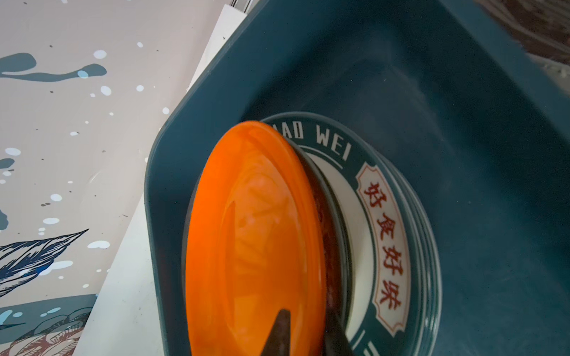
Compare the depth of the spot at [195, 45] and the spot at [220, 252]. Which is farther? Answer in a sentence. That's the spot at [195, 45].
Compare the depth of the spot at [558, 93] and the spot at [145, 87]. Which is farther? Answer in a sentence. That's the spot at [145, 87].
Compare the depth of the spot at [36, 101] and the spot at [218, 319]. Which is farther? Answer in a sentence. That's the spot at [36, 101].
